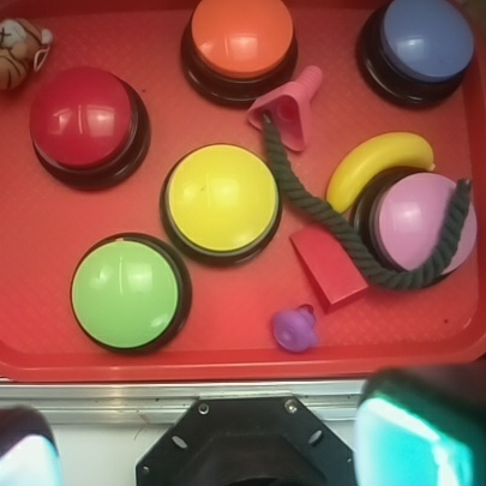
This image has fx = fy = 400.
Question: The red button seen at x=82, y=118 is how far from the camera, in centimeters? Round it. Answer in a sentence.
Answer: The distance from the camera to the red button seen at x=82, y=118 is 26 centimeters.

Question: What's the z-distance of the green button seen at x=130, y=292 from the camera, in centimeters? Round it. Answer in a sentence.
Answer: The depth of the green button seen at x=130, y=292 is 26 centimeters.

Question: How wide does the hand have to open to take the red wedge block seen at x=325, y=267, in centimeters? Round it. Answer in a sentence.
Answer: The width across the red wedge block seen at x=325, y=267 works out to 3 centimeters.

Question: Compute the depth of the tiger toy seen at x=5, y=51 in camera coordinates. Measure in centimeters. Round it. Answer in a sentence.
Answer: The distance between the lens and the tiger toy seen at x=5, y=51 is 27 centimeters.

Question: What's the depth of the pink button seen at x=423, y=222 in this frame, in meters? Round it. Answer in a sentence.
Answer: Relative to the camera, the pink button seen at x=423, y=222 sits at a depth of 0.26 meters.

